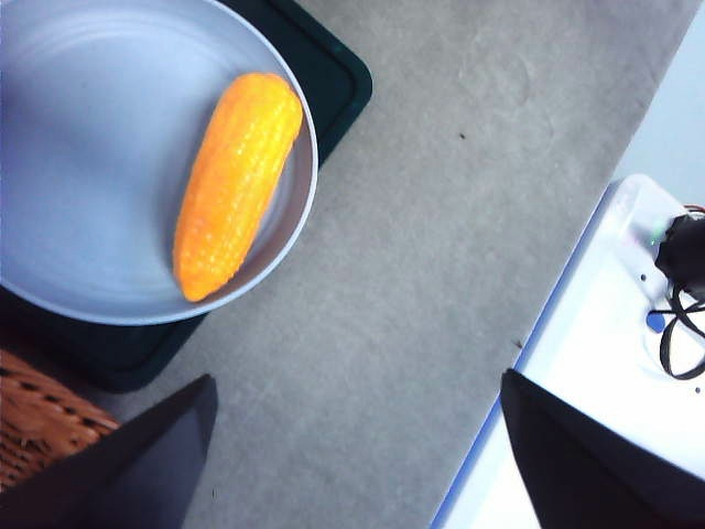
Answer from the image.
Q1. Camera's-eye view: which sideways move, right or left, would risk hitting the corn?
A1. left

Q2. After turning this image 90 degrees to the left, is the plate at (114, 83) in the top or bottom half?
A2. bottom

